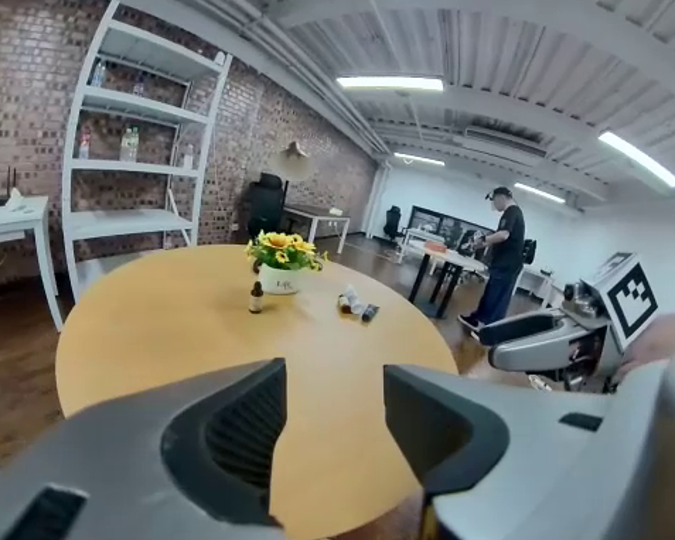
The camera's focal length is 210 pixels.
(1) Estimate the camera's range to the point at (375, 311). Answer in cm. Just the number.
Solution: 65.3
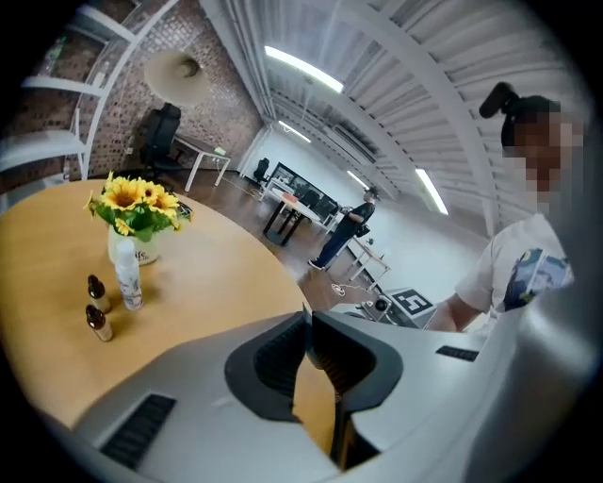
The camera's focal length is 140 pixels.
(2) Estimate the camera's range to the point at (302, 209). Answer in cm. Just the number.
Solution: 231.5
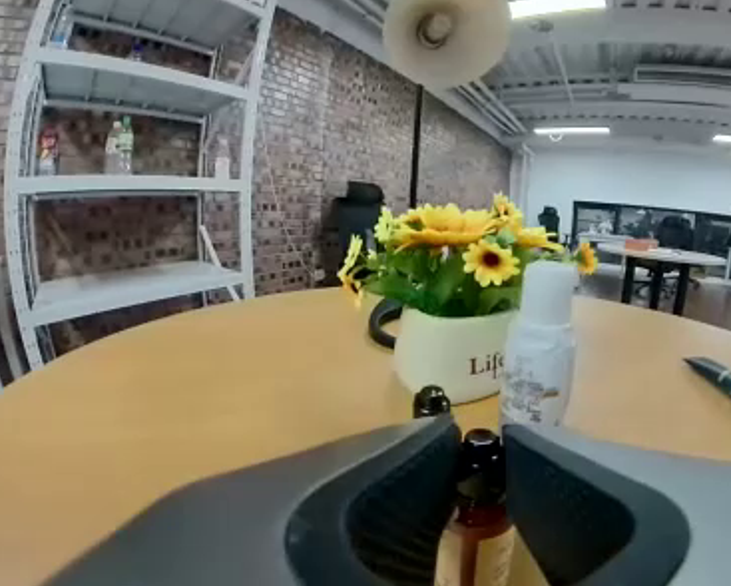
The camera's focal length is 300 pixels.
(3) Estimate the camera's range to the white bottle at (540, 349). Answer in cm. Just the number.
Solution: 12.8
